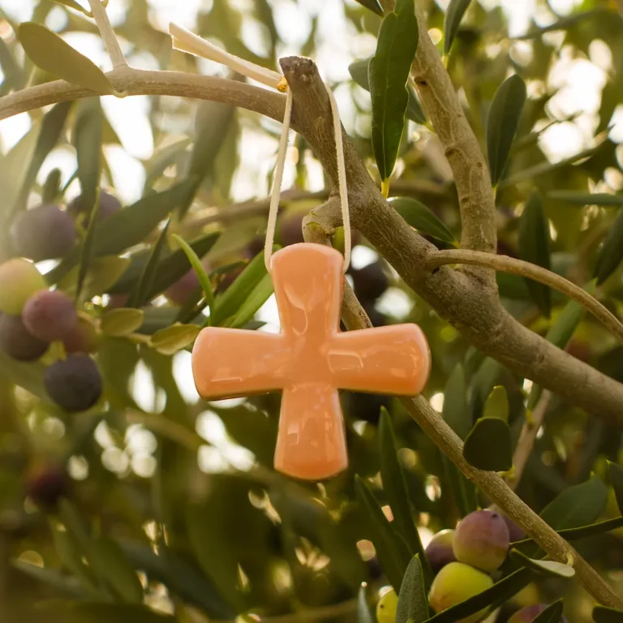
Edge to edge, how wide is the peach ceramic cross at (311, 361)? Tell me briefly.
Answer: Somewhere near 5.5 cm.
Would a 4 cm slot accommodate the unripe olive at (458, 588) widthwise?
Answer: yes
Range to the peach ceramic cross at (311, 361)? Tell me briefly.
Answer: The depth is 25.9 cm.
Depth reading at the olive leaf at (398, 490)? Tell me briefly.
Answer: About 31.3 cm from the camera.
